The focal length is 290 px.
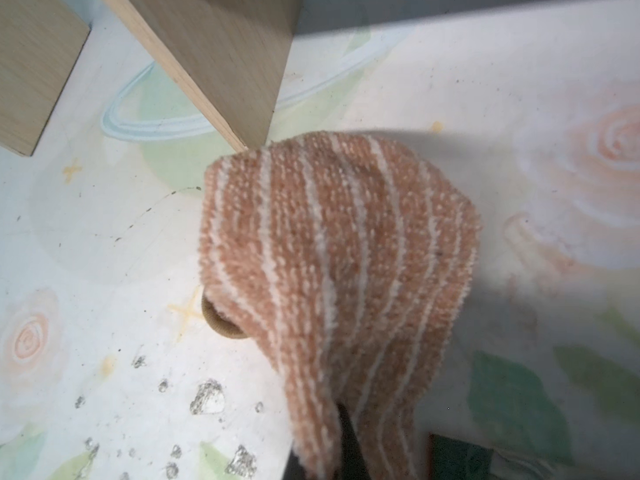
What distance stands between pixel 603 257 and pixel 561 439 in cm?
7.3

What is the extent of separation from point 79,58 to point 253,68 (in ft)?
0.848

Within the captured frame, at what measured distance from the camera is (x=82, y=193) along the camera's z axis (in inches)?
9.50

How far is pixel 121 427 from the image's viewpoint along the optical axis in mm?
166

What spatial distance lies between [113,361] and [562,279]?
24.9 cm

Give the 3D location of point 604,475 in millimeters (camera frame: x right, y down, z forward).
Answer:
(105, 81, 108)

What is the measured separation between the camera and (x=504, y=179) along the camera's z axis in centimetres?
15.1

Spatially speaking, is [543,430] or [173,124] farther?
[173,124]

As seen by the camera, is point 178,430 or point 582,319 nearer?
point 582,319

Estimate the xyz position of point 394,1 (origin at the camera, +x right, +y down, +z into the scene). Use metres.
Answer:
(0.052, -0.154, 0.209)

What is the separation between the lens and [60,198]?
24.8cm

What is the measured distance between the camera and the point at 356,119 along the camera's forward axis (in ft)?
0.615

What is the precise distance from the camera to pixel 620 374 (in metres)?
0.116

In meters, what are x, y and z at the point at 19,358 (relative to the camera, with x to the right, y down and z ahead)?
(-0.218, 0.080, 0.206)

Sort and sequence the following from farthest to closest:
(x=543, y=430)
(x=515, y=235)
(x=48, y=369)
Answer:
1. (x=48, y=369)
2. (x=515, y=235)
3. (x=543, y=430)

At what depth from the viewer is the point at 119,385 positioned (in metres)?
0.176

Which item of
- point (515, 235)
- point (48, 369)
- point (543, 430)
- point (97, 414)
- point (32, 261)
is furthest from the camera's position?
point (32, 261)

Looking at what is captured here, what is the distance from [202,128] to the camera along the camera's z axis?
0.735ft

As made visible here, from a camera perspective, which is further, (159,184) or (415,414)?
(159,184)

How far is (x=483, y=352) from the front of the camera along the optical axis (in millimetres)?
131

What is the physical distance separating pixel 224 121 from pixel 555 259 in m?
0.178

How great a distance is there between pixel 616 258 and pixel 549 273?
0.026 meters

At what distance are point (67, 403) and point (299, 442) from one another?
7.88 inches
